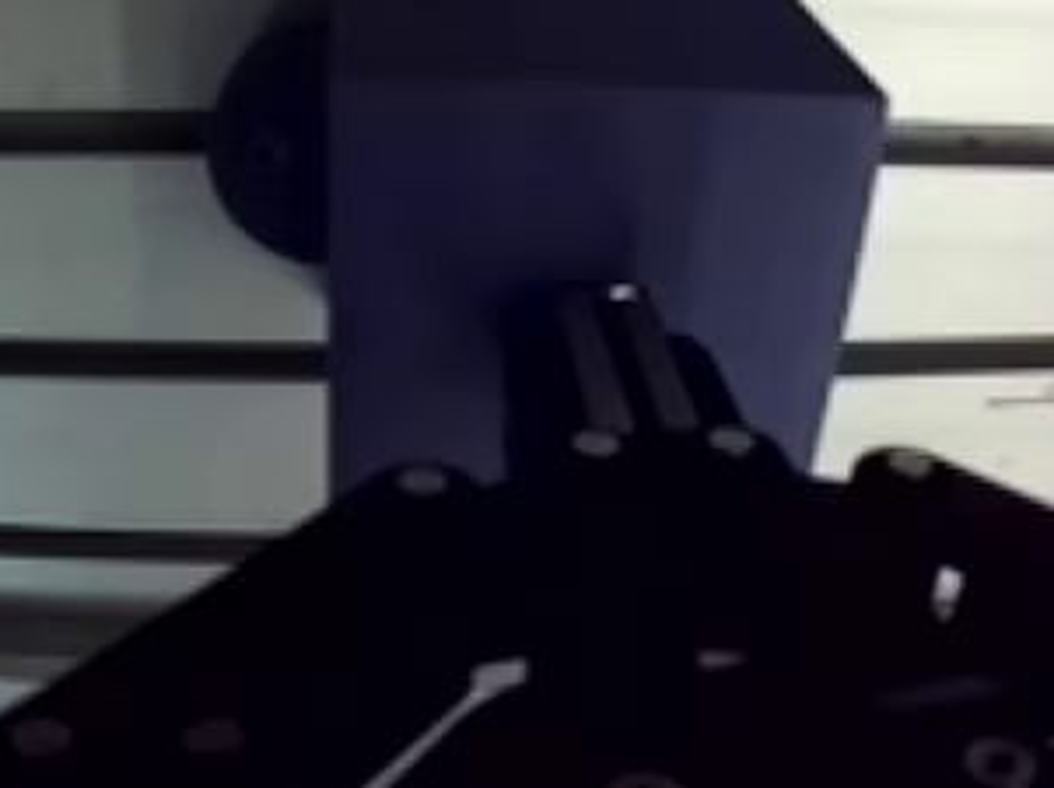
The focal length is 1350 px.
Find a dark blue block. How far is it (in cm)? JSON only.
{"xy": [604, 110], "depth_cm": 16.9}
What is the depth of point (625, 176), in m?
0.173
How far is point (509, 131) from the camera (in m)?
0.170
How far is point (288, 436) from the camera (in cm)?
27.8
